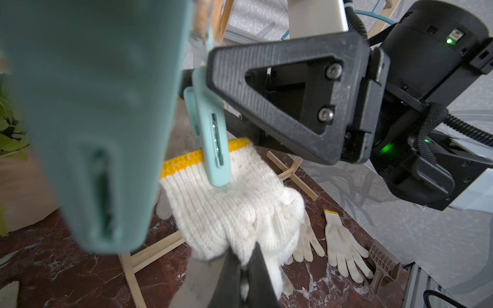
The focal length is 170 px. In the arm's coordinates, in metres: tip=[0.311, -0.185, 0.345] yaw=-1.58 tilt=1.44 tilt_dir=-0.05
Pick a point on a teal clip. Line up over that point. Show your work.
Teal clip: at (213, 146)
Going straight down, the gripper lands at: (245, 251)
Error right in the picture ≈ -0.031 m
Error up in the picture ≈ 0.025 m
Picture right, in the arm's axes = (cos(yaw), sin(yaw)) = (cos(-1.58), sin(-1.58)) = (-0.009, -1.000)
Picture up, in the arm's axes = (-sin(yaw), cos(yaw)) = (1.000, -0.009)
Move = error right × picture right + error up × picture up = -0.031 × (-0.009, -1.000) + 0.025 × (1.000, -0.009) = (0.025, 0.031) m
Target = tip + move = (0.311, -0.185) + (0.025, 0.031) = (0.336, -0.154) m
Distance to move = √(0.025² + 0.031²) = 0.040 m
Lined up before moving (within 0.02 m)? 0.040 ≥ 0.02, so no
